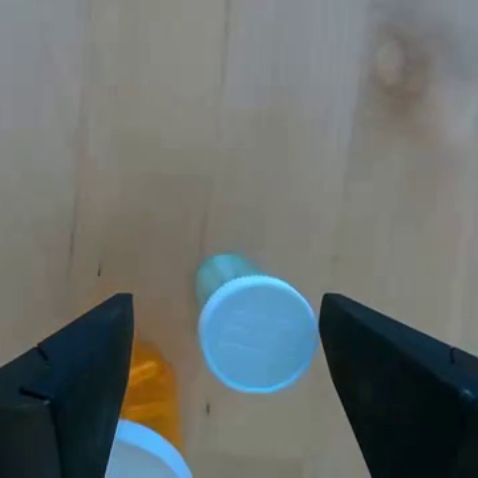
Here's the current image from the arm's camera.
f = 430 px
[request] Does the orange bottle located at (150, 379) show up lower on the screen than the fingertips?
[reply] Yes.
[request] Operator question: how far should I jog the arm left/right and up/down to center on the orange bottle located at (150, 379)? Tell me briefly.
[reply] Adjust 2.3 centimeters left and 4.2 centimeters down.
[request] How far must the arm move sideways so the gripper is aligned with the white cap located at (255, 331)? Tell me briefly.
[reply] For the white cap located at (255, 331): 0.5 centimeters right.
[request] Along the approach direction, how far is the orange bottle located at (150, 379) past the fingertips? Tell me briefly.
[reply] Still 3.1 centimeters.
